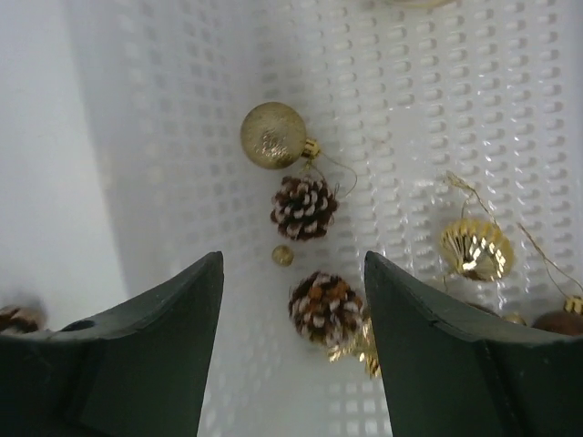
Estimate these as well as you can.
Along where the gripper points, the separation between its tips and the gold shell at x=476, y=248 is 1 inch.
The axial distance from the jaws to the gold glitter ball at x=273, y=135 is 3 inches.
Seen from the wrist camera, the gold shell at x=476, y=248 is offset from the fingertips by 4 inches right.
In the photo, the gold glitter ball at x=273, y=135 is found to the left of the gripper.
